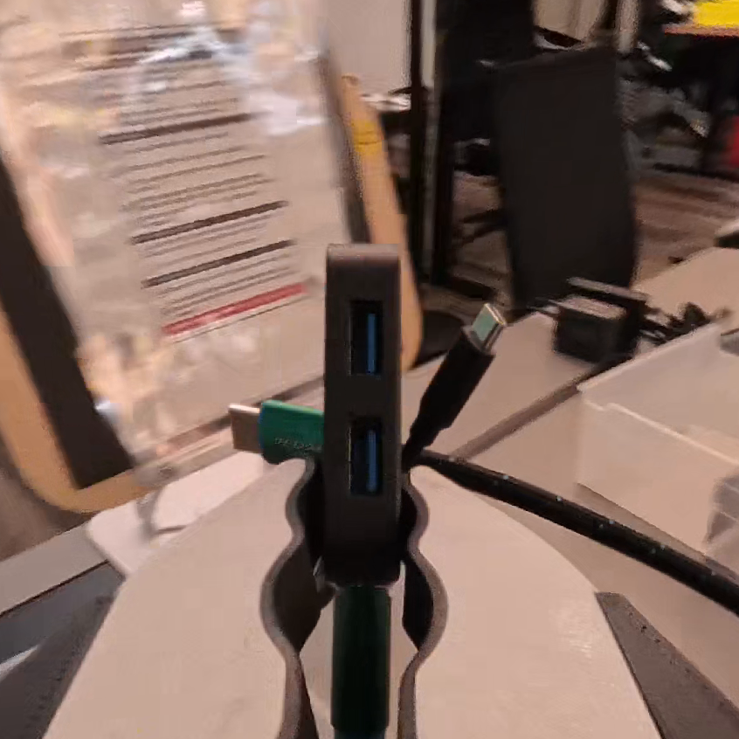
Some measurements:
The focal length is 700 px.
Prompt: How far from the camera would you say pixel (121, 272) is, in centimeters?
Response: 47

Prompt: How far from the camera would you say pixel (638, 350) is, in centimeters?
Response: 94

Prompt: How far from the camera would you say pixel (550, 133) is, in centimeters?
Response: 124

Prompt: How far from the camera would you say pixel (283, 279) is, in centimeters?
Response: 54

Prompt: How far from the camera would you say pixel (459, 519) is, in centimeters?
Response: 11

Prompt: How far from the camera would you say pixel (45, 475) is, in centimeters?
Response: 43

